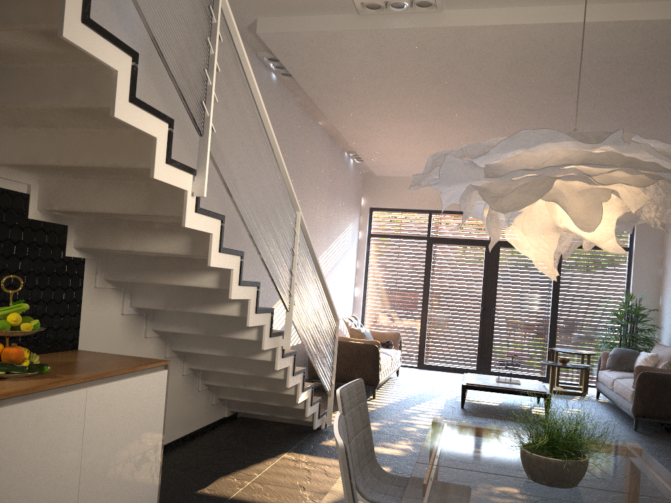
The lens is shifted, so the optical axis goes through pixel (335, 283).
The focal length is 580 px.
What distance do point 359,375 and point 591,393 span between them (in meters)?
4.25

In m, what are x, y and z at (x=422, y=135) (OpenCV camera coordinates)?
(1.13, -1.92, 7.52)

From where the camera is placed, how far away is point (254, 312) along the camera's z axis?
3.63m

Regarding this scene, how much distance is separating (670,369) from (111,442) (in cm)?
626

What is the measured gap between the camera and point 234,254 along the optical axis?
10.7 feet

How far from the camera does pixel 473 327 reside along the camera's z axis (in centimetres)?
1045

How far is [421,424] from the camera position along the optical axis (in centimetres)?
607

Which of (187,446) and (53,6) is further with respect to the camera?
(187,446)

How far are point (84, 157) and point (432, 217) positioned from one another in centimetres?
862

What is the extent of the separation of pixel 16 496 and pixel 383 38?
4118 mm

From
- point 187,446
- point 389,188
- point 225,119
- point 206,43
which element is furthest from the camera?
point 389,188

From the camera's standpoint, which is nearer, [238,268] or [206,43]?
[206,43]

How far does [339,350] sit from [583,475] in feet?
17.7

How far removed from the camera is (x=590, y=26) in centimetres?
427

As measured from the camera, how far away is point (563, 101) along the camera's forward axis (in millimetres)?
5887

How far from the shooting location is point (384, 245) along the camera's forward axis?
10868mm

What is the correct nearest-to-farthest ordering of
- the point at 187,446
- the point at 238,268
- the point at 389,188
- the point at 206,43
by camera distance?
1. the point at 206,43
2. the point at 238,268
3. the point at 187,446
4. the point at 389,188

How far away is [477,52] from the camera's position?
487 centimetres

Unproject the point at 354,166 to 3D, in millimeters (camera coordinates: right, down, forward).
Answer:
(322, -2023, 9995)

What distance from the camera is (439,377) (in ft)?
31.7

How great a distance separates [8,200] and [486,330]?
873 centimetres

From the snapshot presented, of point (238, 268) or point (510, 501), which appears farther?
point (238, 268)

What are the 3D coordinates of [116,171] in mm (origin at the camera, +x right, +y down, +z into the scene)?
(-999, -508, 2643)
